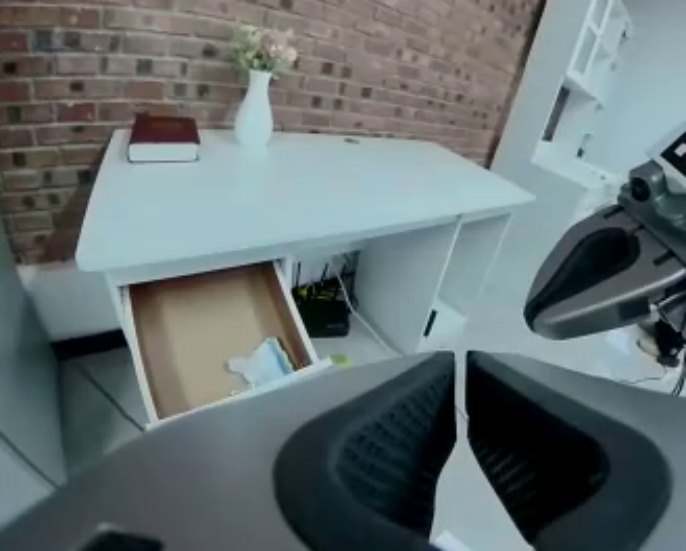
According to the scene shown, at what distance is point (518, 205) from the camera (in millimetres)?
952

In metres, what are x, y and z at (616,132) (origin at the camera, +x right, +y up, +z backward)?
(2.097, 1.078, -1.665)

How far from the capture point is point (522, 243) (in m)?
1.597

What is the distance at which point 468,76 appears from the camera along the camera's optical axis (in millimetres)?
1249

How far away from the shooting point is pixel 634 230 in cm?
15.5

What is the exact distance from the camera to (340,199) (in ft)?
2.402

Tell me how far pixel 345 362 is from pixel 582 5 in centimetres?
206.7

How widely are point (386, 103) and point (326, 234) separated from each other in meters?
0.866

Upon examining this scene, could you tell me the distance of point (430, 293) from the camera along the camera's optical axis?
3.675 feet

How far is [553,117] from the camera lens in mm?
1661

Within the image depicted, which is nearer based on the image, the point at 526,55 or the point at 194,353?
the point at 194,353

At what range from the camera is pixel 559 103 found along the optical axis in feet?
5.246

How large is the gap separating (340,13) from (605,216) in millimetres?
1106

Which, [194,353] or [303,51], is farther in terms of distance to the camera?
[303,51]

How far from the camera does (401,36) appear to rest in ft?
3.279

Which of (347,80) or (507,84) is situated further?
(507,84)

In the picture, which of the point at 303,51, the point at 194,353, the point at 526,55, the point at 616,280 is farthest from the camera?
the point at 526,55

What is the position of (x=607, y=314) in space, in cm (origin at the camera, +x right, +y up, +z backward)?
(16.0, -3.4, -15.4)

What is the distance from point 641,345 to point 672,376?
0.272 m

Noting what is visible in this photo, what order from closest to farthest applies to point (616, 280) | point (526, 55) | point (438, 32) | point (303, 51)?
1. point (616, 280)
2. point (303, 51)
3. point (438, 32)
4. point (526, 55)

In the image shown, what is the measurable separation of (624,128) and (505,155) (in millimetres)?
1293

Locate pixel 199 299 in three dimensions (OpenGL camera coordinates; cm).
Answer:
(-31.4, -5.8, -72.9)

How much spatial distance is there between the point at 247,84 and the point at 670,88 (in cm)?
279.7
